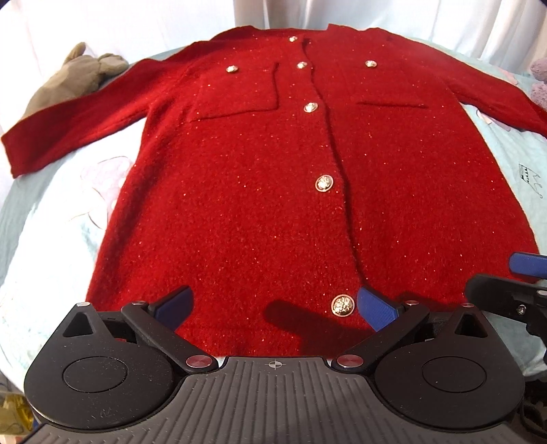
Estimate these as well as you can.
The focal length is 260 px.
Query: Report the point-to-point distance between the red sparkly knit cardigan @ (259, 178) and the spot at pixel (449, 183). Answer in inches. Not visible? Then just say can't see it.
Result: 8.0 in.
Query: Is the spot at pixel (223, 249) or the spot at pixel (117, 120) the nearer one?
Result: The spot at pixel (223, 249).
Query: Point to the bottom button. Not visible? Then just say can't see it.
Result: (341, 304)
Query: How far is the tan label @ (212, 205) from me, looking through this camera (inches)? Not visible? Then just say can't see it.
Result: can't see it
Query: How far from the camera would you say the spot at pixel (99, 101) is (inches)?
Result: 14.5 in.
